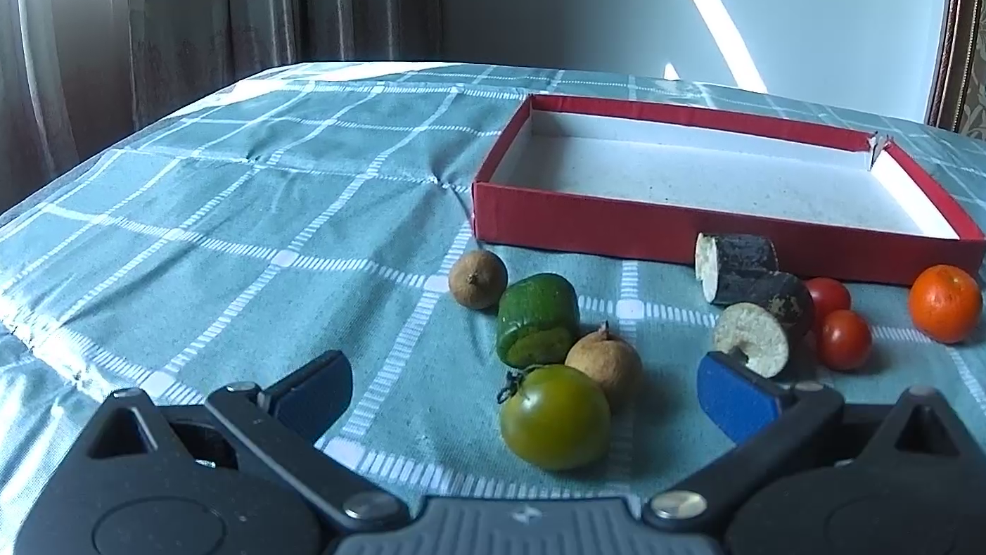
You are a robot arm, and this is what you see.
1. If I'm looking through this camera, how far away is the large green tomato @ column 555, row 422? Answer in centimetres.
Approximately 14.7 cm.
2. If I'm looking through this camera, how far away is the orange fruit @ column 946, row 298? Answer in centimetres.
Approximately 19.8 cm.
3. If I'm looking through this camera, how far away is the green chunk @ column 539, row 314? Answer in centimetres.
Approximately 18.9 cm.
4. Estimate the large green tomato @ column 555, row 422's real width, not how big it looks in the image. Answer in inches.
Approximately 1.3 in.
